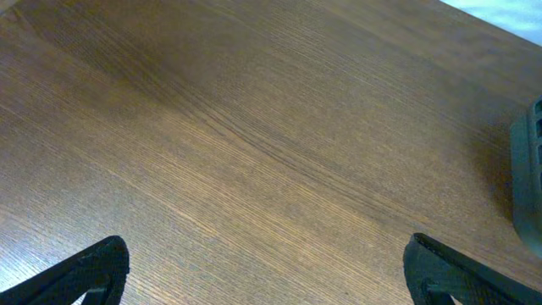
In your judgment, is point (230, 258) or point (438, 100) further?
point (438, 100)

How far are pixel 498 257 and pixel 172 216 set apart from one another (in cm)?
37.4

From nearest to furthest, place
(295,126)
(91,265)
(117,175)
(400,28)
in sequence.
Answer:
(91,265), (117,175), (295,126), (400,28)

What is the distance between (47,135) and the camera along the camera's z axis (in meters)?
0.312

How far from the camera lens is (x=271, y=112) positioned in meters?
0.356

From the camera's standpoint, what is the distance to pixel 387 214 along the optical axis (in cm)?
32.1

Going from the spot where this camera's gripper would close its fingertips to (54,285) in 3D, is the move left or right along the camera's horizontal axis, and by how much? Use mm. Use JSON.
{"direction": "left", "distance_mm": 48}

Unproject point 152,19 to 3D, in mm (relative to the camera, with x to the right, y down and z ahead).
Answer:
(-172, -194, 394)

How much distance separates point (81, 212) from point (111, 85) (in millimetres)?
159

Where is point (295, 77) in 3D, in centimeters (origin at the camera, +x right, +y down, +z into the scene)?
(3.3, -10.5, 38.2)

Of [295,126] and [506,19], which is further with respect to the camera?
[506,19]

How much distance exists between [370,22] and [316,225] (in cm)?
34.0

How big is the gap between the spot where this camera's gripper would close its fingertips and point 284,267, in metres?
0.210

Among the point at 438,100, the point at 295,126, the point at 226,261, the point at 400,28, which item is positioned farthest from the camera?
the point at 400,28

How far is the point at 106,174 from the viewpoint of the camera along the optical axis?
0.992 ft

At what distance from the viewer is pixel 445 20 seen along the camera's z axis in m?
0.463

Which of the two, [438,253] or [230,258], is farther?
[230,258]

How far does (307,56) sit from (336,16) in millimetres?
101

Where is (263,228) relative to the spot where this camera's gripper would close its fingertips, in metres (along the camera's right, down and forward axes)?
(-0.007, 0.047, 0.204)

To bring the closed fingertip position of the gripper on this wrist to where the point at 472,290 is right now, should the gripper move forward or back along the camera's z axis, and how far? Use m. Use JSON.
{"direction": "back", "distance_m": 0.029}

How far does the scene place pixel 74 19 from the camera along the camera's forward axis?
0.378 m

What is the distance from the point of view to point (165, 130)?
1.085 ft

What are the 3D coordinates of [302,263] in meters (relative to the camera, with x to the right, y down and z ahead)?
(0.033, 0.116, 0.290)

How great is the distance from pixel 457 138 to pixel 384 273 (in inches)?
8.44

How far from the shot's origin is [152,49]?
37.3 centimetres

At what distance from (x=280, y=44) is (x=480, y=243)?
1.189 feet

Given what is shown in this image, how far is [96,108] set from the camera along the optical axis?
330mm
